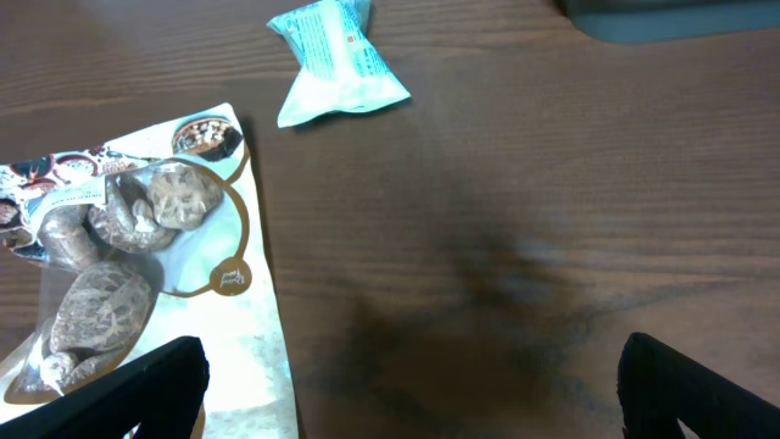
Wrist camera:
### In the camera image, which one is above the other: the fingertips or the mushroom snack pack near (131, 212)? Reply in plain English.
The mushroom snack pack near (131, 212) appears above the fingertips in the camera image.

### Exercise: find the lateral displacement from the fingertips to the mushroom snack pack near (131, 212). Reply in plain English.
Centering the tool tip on the mushroom snack pack near (131, 212) calls for a sideways translation of 148 mm left.

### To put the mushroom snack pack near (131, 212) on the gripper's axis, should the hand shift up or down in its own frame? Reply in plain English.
To aim directly at the mushroom snack pack near (131, 212), the end effector must shift, in its own frame, down.

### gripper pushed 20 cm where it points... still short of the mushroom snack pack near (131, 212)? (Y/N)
N

